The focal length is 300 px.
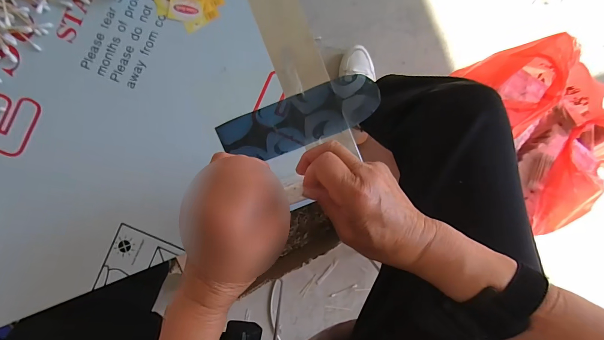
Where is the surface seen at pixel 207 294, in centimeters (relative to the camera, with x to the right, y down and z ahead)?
(-7.2, 9.5, 22.9)

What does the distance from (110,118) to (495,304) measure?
17.21 inches

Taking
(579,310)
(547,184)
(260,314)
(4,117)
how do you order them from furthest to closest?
1. (260,314)
2. (547,184)
3. (4,117)
4. (579,310)

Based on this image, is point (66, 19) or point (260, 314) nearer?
point (66, 19)

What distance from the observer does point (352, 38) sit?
82.2cm

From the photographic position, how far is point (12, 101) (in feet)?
1.122

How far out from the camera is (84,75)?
347 mm

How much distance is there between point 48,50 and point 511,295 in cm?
51.4

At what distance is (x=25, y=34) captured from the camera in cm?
34.3

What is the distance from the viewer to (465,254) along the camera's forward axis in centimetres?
23.5

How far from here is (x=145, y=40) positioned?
35.1 cm

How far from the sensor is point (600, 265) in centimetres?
125.7

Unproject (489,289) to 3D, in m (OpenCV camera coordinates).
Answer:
(0.139, 0.088, 0.223)

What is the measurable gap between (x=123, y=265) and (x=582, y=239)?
1.702 meters

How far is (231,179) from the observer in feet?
0.756

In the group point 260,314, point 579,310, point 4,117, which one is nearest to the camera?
point 579,310

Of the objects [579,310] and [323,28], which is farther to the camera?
[323,28]

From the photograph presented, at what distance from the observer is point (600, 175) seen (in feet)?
1.962

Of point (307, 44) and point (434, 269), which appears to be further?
point (307, 44)

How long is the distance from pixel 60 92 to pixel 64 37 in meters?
0.064

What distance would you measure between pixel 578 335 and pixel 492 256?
6.5cm

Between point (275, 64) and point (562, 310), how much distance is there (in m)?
0.340

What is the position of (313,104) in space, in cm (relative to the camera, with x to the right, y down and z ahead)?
(1.4, -7.8, 35.8)
